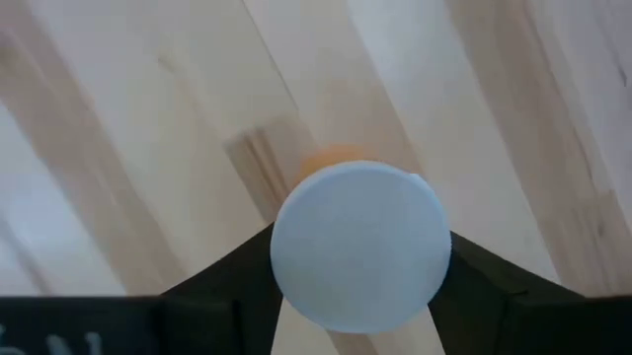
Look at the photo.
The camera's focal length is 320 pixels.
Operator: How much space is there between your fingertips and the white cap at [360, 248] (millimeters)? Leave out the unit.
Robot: 31
